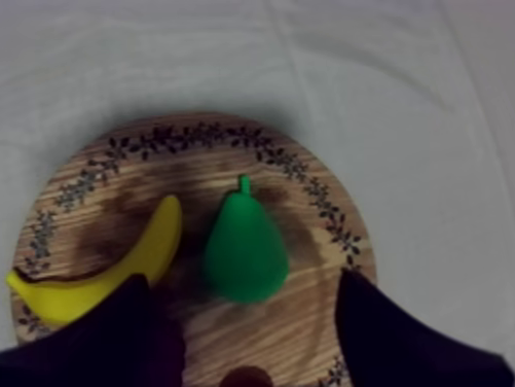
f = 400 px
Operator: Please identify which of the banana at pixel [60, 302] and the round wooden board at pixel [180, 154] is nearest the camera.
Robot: banana
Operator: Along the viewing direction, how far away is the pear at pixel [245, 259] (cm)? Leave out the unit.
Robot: 27.1
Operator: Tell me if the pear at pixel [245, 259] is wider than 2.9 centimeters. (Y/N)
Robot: Y
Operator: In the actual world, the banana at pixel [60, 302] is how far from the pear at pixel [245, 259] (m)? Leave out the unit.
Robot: 0.135
